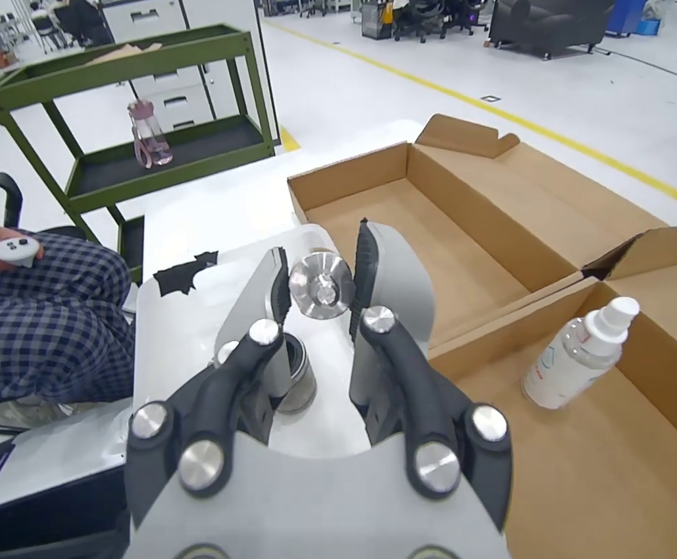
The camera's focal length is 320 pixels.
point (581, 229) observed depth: 0.39 m
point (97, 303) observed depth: 0.61 m
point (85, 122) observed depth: 2.54 m
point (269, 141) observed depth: 1.01 m
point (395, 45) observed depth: 3.46 m
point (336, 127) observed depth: 2.09 m
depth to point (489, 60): 2.83 m
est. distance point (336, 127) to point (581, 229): 1.99 m
